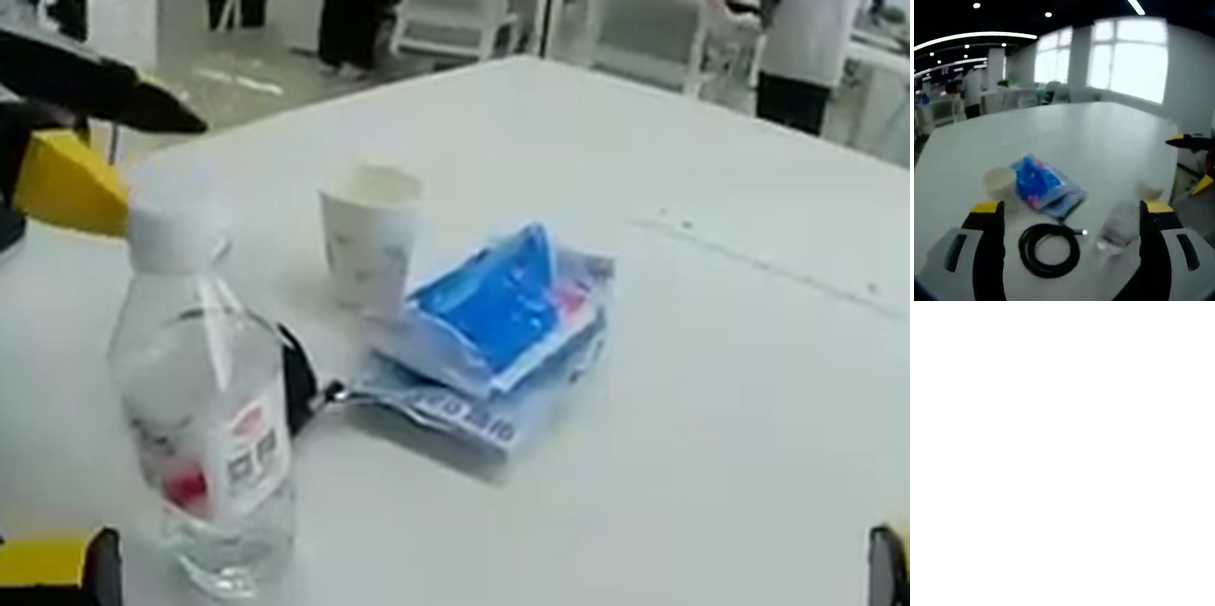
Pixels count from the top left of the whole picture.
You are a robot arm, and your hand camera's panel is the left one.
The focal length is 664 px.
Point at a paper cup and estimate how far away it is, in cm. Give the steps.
Pixel: (373, 242)
Endpoints: (359, 312), (373, 166)
Span in the image = sqrt((373 - 359)**2 + (312 - 166)**2) = 147 px
Real span ~ 10.1 cm
Depth = focal length * real span / span in the image = 664 * 10.1 / 147 = 45.6 cm
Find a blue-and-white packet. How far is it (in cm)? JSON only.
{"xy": [495, 323], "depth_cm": 38.4}
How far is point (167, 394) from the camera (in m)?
0.188
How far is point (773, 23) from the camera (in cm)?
244.0
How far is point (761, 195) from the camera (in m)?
0.745
